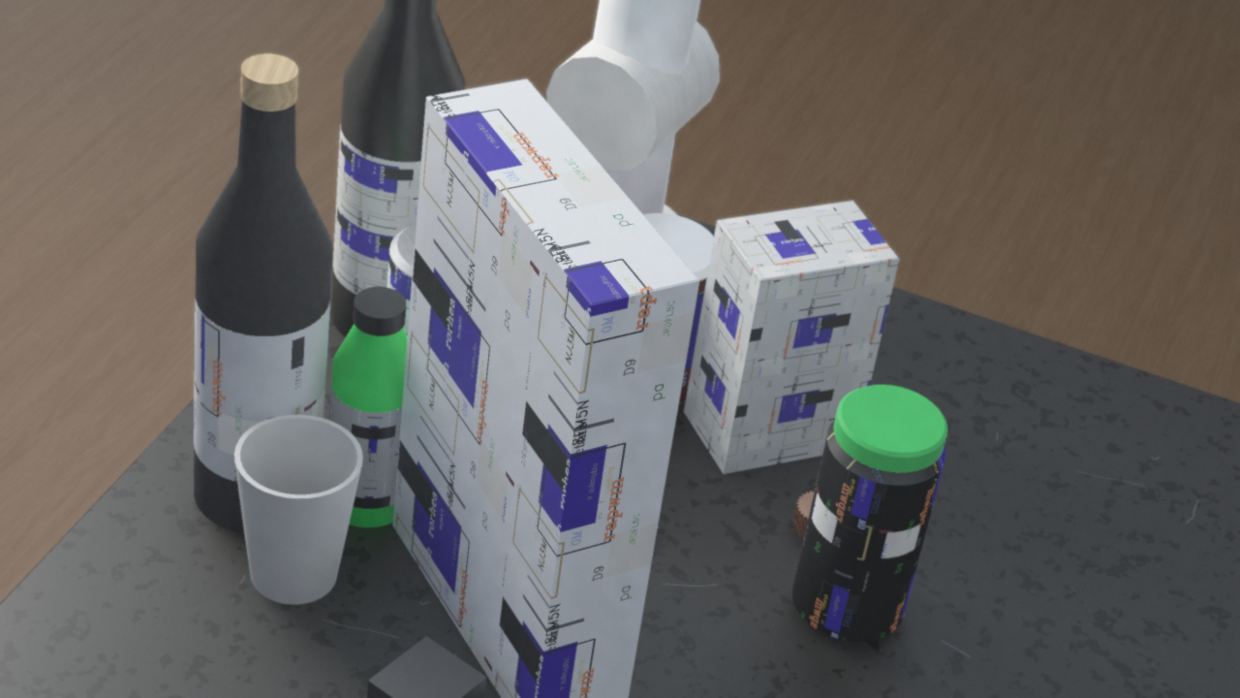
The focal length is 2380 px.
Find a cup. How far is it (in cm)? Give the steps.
Pixel: (296, 524)
Edges: (293, 415), (317, 599)
Span in pixels = √((317 − 293)² + (599 − 415)²) = 186 px
Real span ≈ 10.8 cm
Depth = focal length × real span / span in pixels = 2380 × 10.8 / 186 = 138.2 cm
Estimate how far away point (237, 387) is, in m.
1.348
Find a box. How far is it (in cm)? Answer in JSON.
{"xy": [537, 395], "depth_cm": 120.1}
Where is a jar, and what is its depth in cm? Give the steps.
Pixel: (870, 512)
Edges: (842, 639), (899, 387)
Span in pixels = √((899 − 842)² + (639 − 387)²) = 258 px
Real span ≈ 15.6 cm
Depth = focal length × real span / span in pixels = 2380 × 15.6 / 258 = 143.9 cm
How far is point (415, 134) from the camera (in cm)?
146.4
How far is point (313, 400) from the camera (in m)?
1.377
